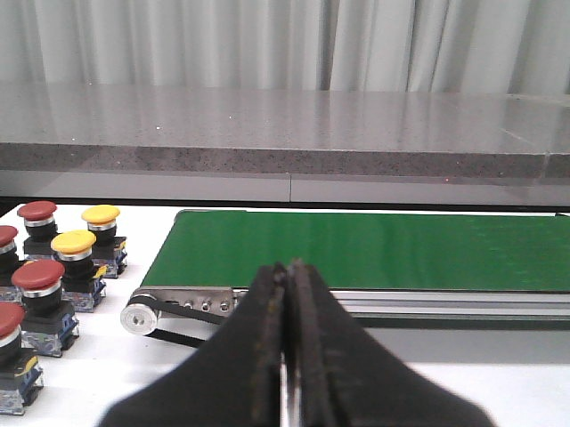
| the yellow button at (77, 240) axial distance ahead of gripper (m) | 0.28 |
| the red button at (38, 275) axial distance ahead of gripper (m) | 0.22 |
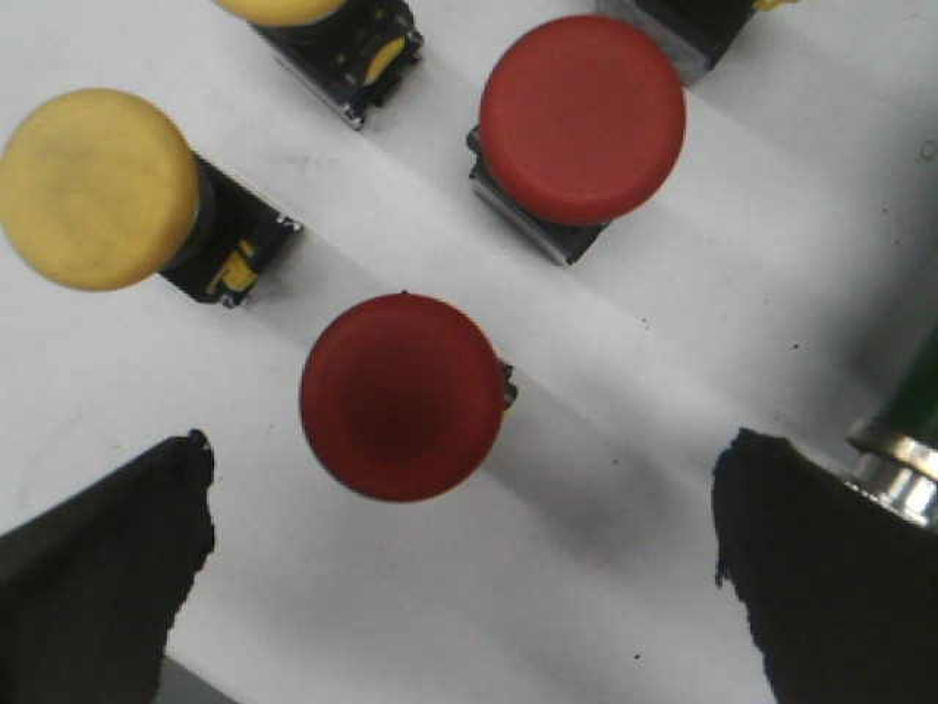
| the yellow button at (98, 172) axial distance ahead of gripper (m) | 0.04 |
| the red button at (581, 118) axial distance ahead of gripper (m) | 0.04 |
